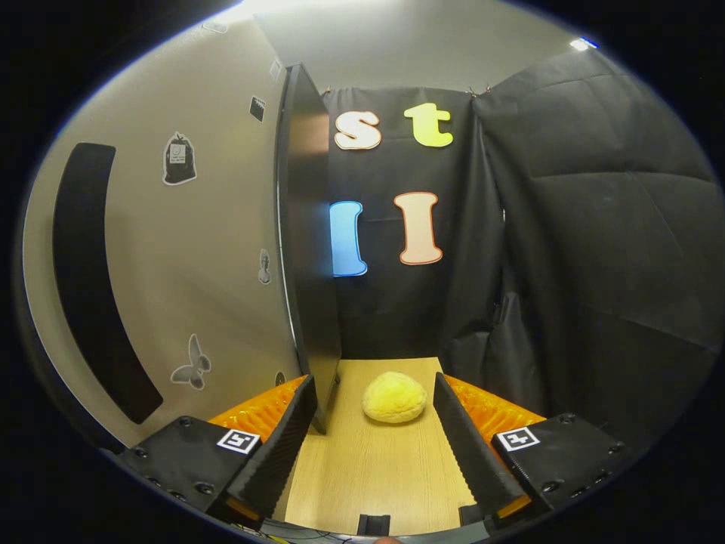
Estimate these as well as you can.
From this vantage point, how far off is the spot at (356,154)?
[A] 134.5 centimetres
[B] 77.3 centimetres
B
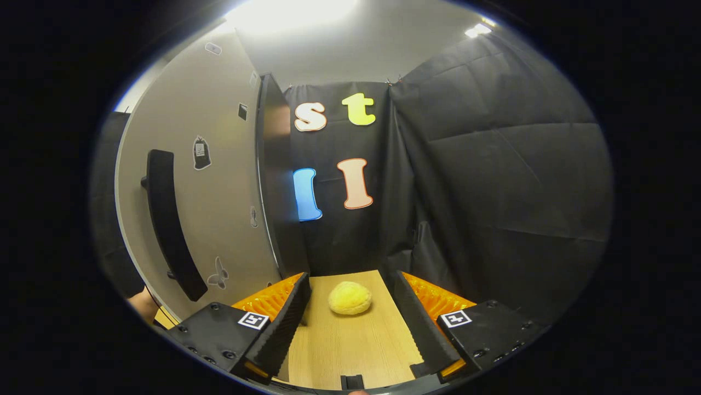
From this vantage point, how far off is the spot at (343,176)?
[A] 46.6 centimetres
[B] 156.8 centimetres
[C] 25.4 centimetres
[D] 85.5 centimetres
D
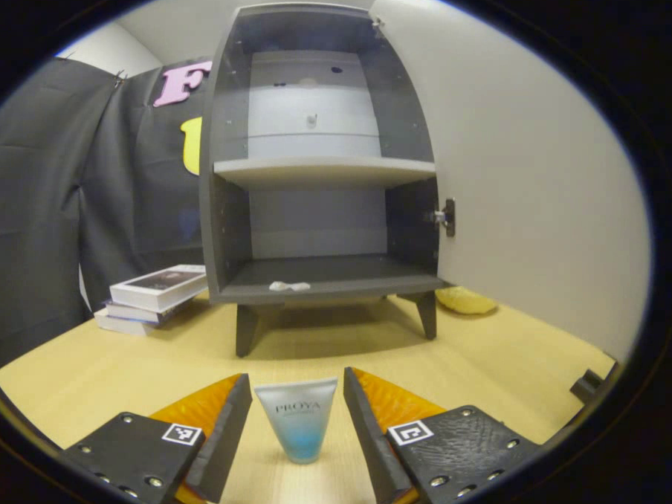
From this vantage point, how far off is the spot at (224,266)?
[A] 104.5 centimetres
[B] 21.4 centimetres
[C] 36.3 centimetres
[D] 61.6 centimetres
C
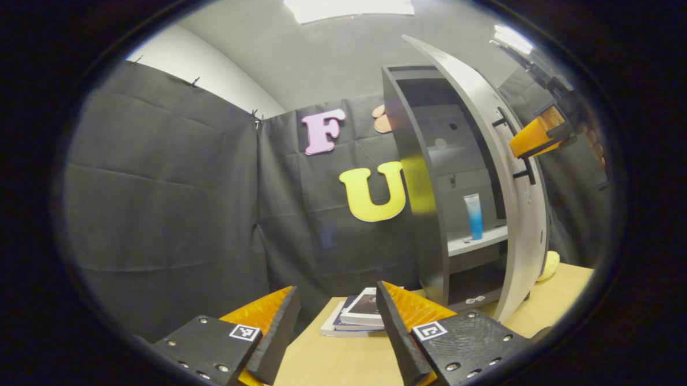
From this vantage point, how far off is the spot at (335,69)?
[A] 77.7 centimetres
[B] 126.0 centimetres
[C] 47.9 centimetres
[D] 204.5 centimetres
D
